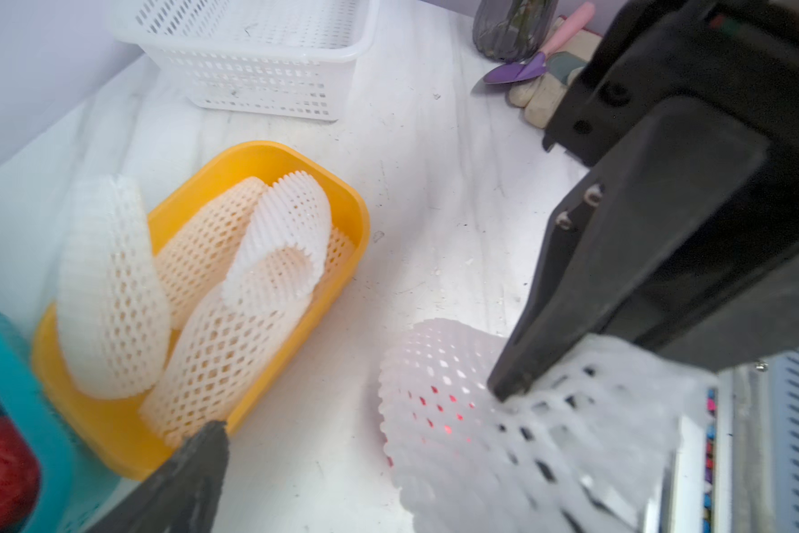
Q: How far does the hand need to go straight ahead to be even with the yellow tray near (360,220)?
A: Still 18.6 centimetres.
